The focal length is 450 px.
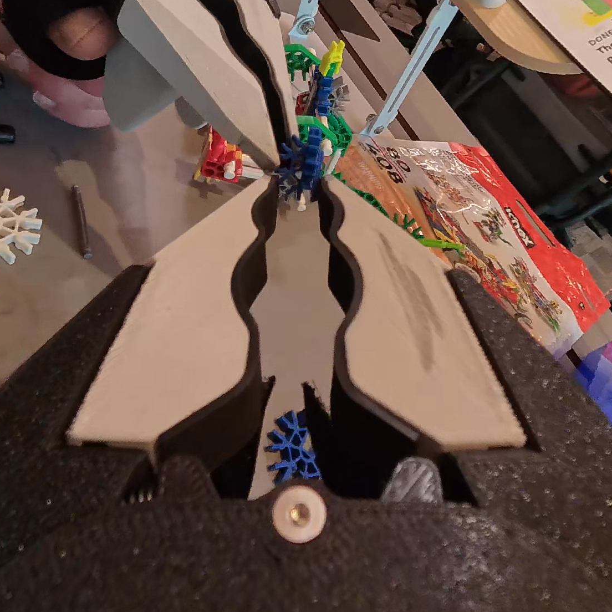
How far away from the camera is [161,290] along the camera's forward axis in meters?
0.089

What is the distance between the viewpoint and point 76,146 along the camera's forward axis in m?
0.226

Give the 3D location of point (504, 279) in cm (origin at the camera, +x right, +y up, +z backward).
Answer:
(18.2, 3.0, -41.3)

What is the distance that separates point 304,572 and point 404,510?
0.043ft

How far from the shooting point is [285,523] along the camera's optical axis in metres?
0.057

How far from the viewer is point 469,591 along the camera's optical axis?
52 millimetres

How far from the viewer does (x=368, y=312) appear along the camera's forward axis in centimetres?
8.6

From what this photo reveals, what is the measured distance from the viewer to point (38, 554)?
53 millimetres

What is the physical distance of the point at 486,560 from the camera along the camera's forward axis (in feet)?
0.176

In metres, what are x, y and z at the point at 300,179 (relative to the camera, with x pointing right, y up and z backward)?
(-0.002, 0.042, -0.137)

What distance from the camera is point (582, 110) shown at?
119.6 cm

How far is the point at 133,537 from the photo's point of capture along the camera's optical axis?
5.4 cm

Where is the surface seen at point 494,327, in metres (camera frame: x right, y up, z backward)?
(0.034, -0.003, -0.084)
